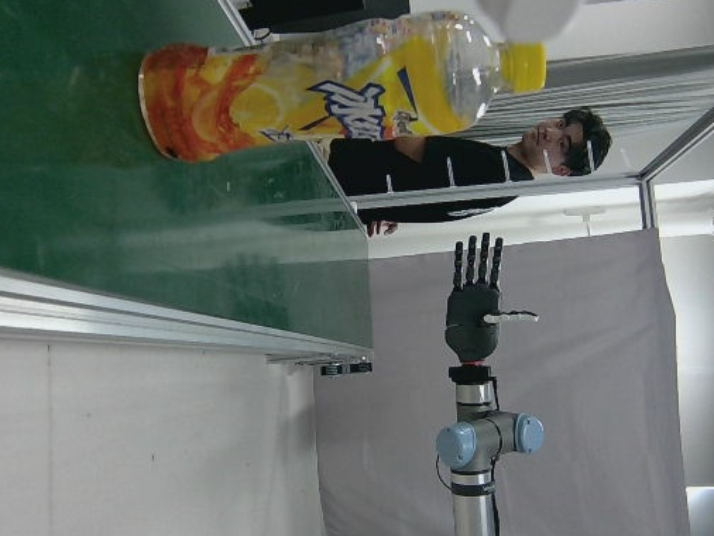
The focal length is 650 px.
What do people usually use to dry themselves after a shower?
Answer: A towel
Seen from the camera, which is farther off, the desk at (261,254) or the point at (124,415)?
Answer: the point at (124,415)
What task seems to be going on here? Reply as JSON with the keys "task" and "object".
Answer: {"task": "possibly reaching for or handling a bottle on a table", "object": "plastic drink bottle"}
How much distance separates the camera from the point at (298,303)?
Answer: 29.0 inches
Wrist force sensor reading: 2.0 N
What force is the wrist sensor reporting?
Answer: 2.0 N
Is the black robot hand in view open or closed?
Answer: It is open, with its fingers extended.
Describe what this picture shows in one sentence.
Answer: In a sideways view, a yellow-capped drink bottle stands on a green table, with a person in a dark top behind it and a robot arm with a black hand off to the side.
